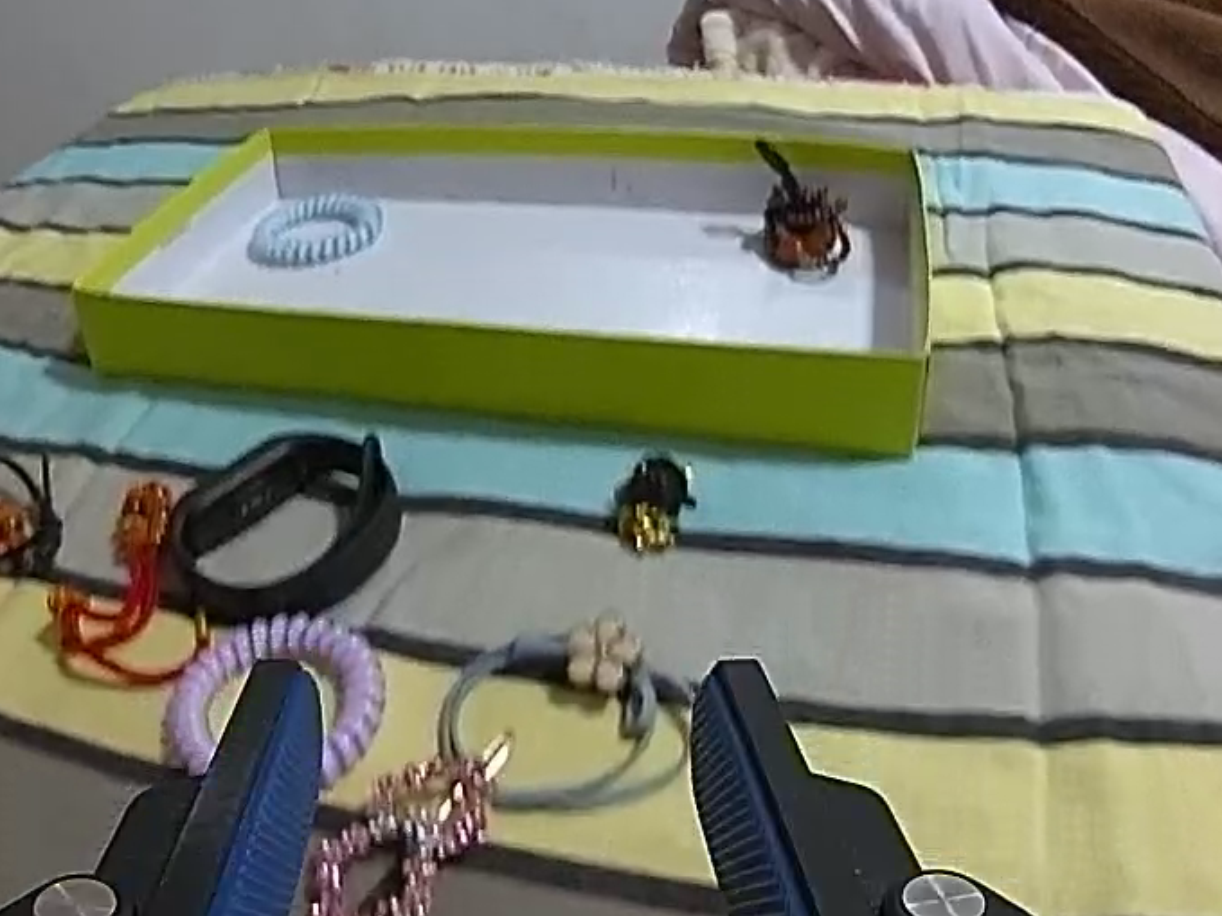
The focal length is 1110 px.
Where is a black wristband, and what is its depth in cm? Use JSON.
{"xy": [330, 468], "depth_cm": 31.2}
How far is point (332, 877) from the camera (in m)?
0.21
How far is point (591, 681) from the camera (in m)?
0.24
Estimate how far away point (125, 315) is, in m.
0.36
